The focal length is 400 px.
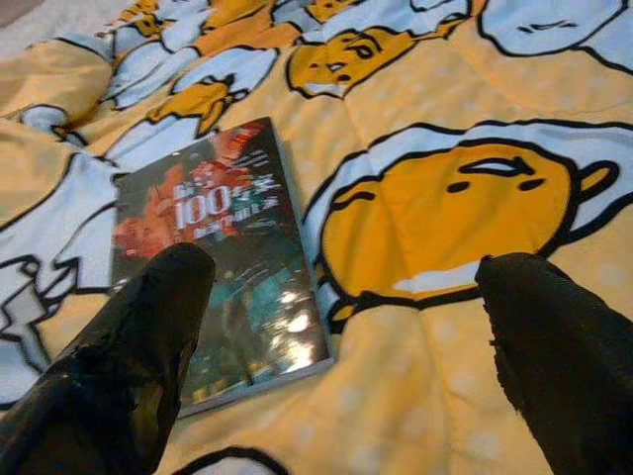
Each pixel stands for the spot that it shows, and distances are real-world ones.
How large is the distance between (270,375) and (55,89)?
1.498 feet

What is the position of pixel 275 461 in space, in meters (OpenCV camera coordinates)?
(-0.018, 0.104, 0.184)

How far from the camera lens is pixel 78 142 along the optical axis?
445 mm

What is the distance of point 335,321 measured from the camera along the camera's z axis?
21.3 cm

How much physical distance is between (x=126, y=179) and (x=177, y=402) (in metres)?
0.293

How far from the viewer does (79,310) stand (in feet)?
0.896

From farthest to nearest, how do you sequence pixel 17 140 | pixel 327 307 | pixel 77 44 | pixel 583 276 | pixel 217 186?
pixel 77 44
pixel 17 140
pixel 217 186
pixel 327 307
pixel 583 276

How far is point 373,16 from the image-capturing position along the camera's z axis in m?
0.425

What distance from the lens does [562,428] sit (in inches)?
2.76

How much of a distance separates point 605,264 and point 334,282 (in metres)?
0.132

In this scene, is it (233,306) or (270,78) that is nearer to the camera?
(233,306)

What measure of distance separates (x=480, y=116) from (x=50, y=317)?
0.325 meters

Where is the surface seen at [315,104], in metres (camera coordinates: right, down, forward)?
(0.000, -0.114, 0.346)

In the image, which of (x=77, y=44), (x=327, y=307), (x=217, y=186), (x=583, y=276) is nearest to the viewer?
(x=583, y=276)

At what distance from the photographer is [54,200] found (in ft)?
1.155

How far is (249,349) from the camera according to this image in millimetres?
214

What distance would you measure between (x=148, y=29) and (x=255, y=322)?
25.06 inches

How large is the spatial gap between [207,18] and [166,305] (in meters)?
0.631

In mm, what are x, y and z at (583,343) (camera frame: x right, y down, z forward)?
(44, 18, 64)

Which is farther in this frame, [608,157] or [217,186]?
[217,186]

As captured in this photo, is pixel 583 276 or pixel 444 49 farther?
pixel 444 49

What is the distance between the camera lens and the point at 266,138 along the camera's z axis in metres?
0.298

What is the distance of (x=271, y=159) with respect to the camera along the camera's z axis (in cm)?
28.5
